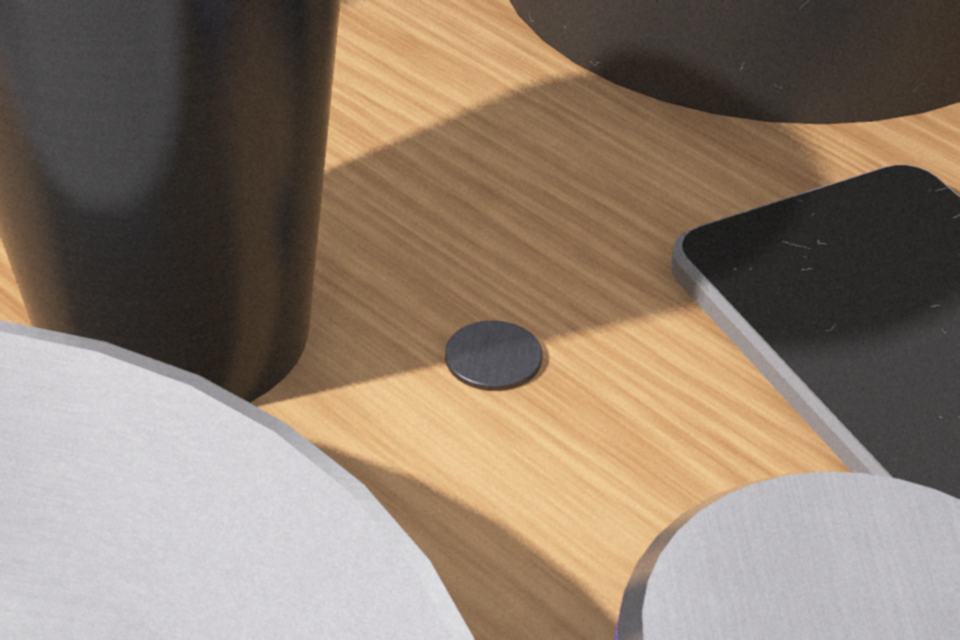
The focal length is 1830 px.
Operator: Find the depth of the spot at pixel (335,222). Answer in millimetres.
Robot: 447 mm
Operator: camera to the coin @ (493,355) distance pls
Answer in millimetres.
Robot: 409 mm
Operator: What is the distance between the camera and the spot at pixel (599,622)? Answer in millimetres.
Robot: 355 mm
